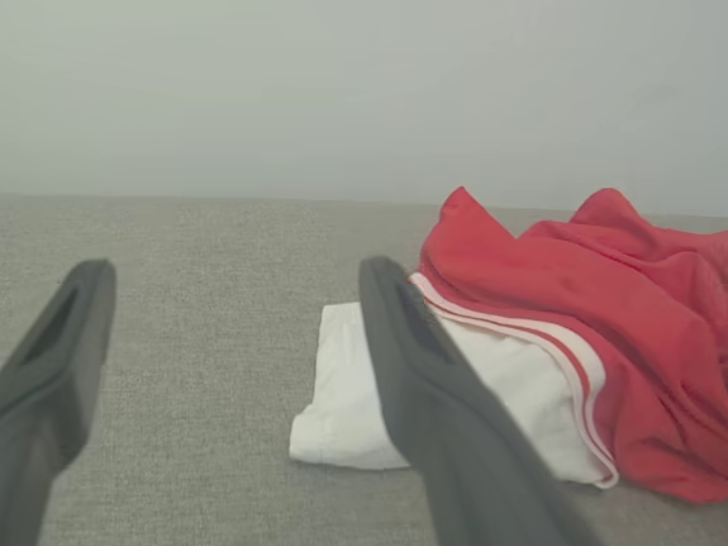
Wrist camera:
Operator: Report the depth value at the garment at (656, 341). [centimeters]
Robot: approx. 27.0 cm
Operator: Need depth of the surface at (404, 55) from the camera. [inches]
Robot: approx. 23.8 in
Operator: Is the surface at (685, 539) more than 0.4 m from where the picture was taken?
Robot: no
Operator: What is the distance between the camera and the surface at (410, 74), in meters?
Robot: approx. 0.617 m
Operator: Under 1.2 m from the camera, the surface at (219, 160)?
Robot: yes
